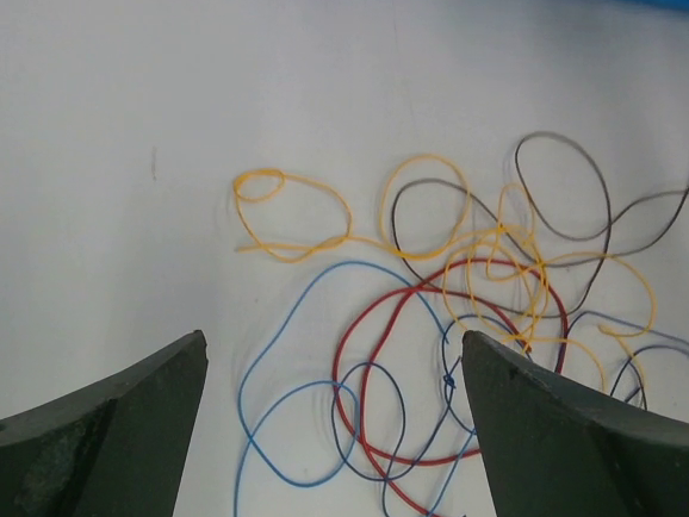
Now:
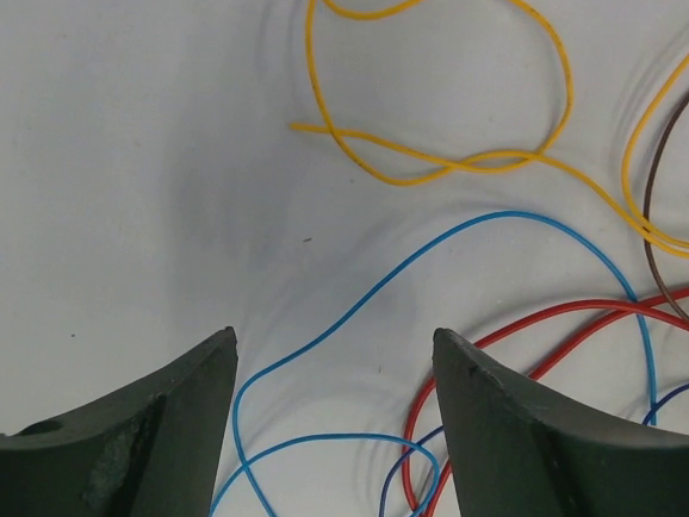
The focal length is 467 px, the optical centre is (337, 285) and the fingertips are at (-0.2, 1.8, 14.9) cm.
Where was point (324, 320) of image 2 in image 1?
[271, 336]
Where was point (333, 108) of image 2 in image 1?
[258, 236]
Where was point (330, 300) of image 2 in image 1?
[273, 326]
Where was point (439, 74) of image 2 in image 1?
[296, 215]
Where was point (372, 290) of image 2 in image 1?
[292, 314]
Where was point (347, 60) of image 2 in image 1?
[257, 217]
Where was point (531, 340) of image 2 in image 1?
[377, 319]
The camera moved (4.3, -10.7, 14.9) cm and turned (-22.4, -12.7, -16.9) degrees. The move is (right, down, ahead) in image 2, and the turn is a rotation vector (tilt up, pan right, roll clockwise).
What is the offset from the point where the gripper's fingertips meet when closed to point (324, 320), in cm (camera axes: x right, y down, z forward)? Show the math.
Same point in image 1: (271, 336)
Lens distortion: small
Without the rotation = (271, 336) rotated by (22.4, 12.7, 16.9) degrees = (390, 145)
Shift in y = 145 - 320 = -175 px
Pixels from centre = 145 - 285 = -140 px
Depth = (focal length · move down - pixels from centre · move ahead) / shift = (467 · (-10.7) - (-140) · 14.9) / (-175) = (-4996.9 - (-2086)) / (-175) = -2910.9 / (-175) = 16.6 cm
Right of the camera = (x - centre x) · depth / focal length = (324 - 337) · 16.6 / 467 = -0.5 cm
Down from the camera = (y - centre y) · depth / focal length = (320 - 285) · 16.6 / 467 = 1.2 cm
Offset = (right, down, depth) - fingertips = (-0.5, 1.2, 16.6) - (-0.2, 1.8, 14.9) = (-0.3, -0.6, 1.7) cm
Between the fingers? maybe
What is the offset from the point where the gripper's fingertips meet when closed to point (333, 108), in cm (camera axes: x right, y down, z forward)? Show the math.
Same point in image 1: (258, 236)
Lens distortion: small
Without the rotation = (258, 236) rotated by (22.4, 12.7, 16.9) degrees = (408, 28)
Shift in y = 28 - 108 = -80 px
Pixels from centre = 28 - 285 = -257 px
Depth = (focal length · move down - pixels from centre · move ahead) / shift = (467 · (-10.7) - (-257) · 14.9) / (-80) = (-4996.9 - (-3829.3)) / (-80) = -1167.6 / (-80) = 14.6 cm
Right of the camera = (x - centre x) · depth / focal length = (333 - 337) · 14.6 / 467 = -0.1 cm
Down from the camera = (y - centre y) · depth / focal length = (108 - 285) · 14.6 / 467 = -5.5 cm
Offset = (right, down, depth) - fingertips = (-0.1, -5.5, 14.6) - (-0.2, 1.8, 14.9) = (0.1, -7.3, -0.3) cm
Between the fingers? no
